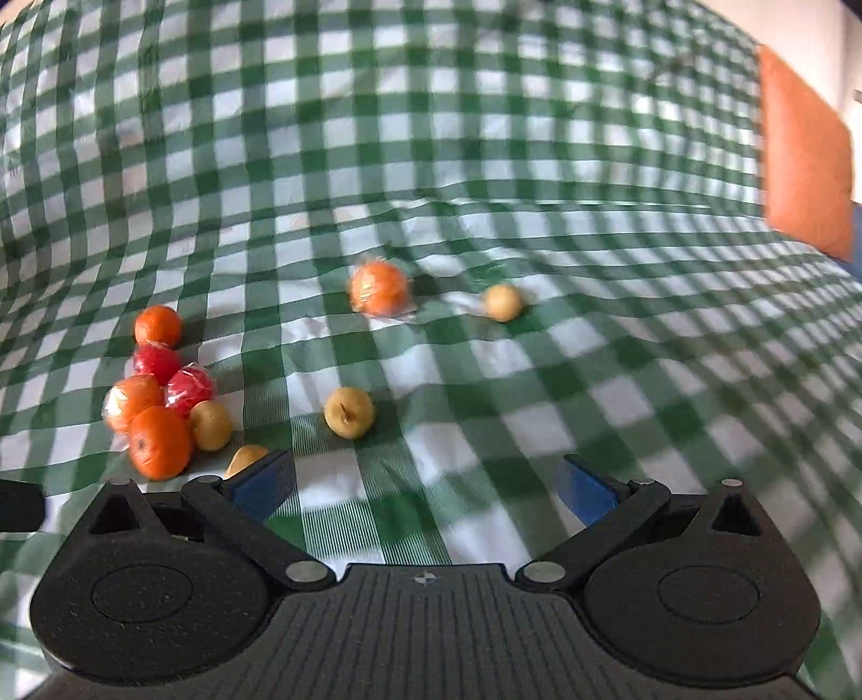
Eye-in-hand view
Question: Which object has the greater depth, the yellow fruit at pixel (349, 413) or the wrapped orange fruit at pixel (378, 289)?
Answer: the wrapped orange fruit

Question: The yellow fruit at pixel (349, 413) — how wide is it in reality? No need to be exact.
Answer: ~1 inch

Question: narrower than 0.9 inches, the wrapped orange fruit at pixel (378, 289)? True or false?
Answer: false

